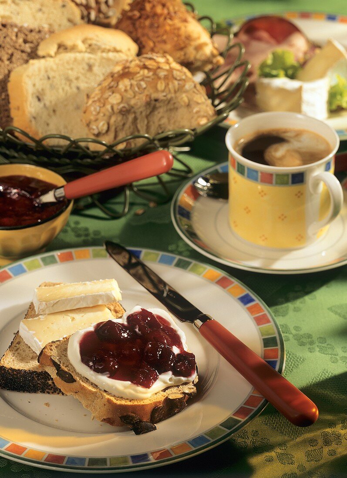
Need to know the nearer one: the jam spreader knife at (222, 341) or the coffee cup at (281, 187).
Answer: The jam spreader knife sits closer.
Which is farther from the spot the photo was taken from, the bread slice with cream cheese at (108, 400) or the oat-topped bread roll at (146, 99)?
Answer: The oat-topped bread roll, it's more distant.
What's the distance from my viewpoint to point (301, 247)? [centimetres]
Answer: Its depth is about 65.8 centimetres.
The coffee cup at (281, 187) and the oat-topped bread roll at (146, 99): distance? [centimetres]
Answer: Looks like 13.9 centimetres.
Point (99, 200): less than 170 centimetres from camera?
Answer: Yes
